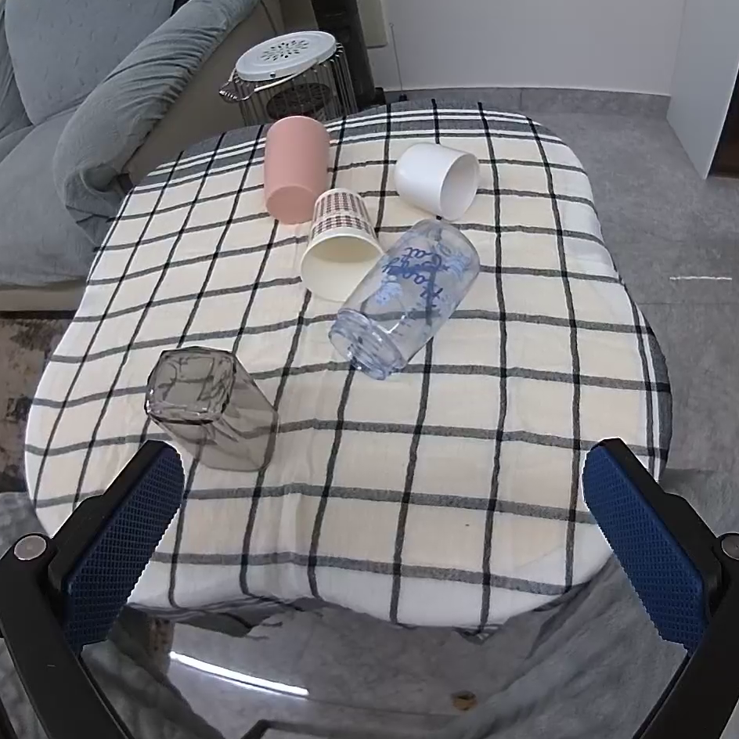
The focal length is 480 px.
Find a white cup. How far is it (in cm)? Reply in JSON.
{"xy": [434, 176], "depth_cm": 42.3}
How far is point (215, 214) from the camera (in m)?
0.532
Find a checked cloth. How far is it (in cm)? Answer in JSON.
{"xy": [425, 494], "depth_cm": 31.2}
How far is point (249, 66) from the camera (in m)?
0.711
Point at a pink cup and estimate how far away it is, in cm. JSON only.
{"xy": [295, 162], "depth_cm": 46.7}
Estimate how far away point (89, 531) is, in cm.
6.9
